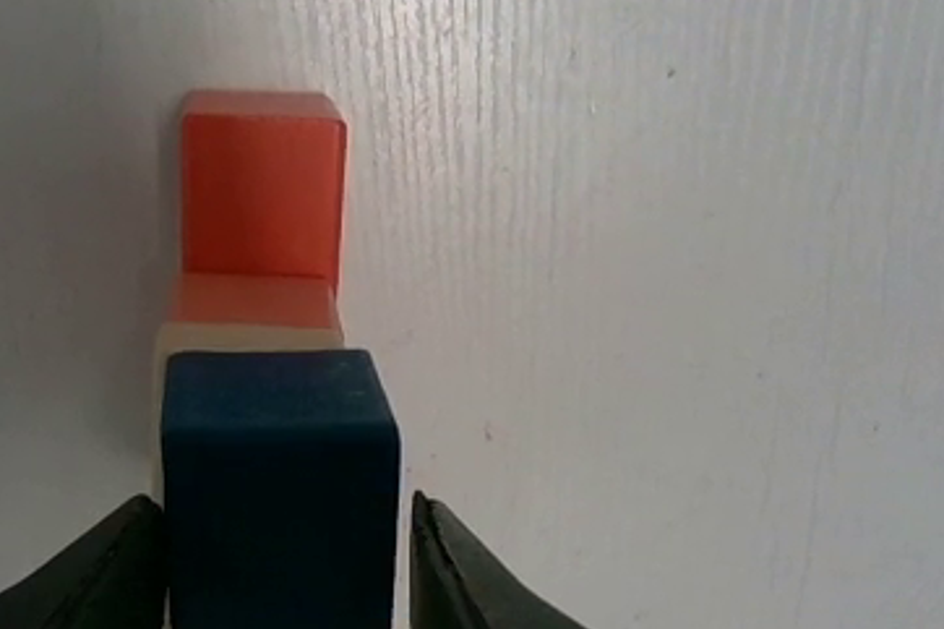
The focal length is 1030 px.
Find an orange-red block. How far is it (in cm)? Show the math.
Pixel: (262, 155)
Opposite edges: (183, 183), (341, 192)
Size in pixels = √((341 - 183)² + (192 - 183)²) = 158 px
Actual size ≈ 2.9 cm
Distance from the camera = focal length · actual size / size in pixels = 1030 · 2.9 / 158 = 18.9 cm
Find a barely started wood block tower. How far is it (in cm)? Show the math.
Pixel: (280, 434)
Opposite edges: (159, 445), (396, 439)
Size in pixels = √((396 - 159)² + (445 - 439)²) = 237 px
Actual size ≈ 3.1 cm
Distance from the camera = focal length · actual size / size in pixels = 1030 · 3.1 / 237 = 13.5 cm
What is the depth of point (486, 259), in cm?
23.0
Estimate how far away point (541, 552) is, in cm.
26.5
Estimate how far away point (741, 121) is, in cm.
22.2
